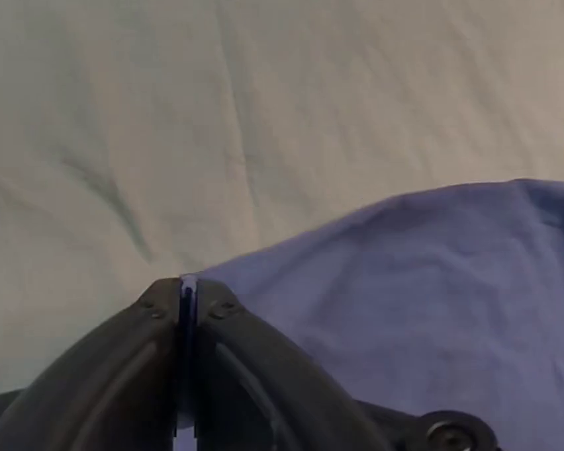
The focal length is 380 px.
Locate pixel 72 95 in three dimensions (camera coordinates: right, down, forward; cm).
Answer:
(-12.1, -7.2, 18.4)

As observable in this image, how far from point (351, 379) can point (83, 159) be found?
0.174 m

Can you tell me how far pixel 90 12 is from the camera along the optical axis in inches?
8.05

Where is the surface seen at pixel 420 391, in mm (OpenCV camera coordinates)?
(72, 86, 178)

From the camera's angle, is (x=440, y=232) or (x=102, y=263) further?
(x=440, y=232)

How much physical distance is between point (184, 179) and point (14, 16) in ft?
0.611

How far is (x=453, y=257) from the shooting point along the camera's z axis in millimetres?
203

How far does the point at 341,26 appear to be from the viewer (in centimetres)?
24.6

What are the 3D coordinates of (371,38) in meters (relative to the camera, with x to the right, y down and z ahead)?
(0.071, -0.131, 0.249)

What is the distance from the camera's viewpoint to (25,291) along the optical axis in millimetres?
151

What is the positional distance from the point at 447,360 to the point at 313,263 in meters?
0.091

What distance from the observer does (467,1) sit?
30.0cm

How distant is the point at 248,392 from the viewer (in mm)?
76

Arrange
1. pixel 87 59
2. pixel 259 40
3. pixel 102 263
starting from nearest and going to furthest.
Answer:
pixel 102 263 → pixel 87 59 → pixel 259 40

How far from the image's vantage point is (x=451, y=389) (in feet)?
0.590

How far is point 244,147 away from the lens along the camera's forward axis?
199 millimetres

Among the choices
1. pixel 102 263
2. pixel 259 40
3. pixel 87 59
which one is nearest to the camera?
pixel 102 263

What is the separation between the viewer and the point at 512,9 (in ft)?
1.049

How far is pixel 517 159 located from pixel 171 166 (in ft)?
0.784

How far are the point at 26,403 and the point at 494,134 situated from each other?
0.958 feet

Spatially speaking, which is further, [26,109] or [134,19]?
[134,19]

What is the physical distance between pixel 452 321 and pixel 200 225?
0.143 metres

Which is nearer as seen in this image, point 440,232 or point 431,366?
point 431,366
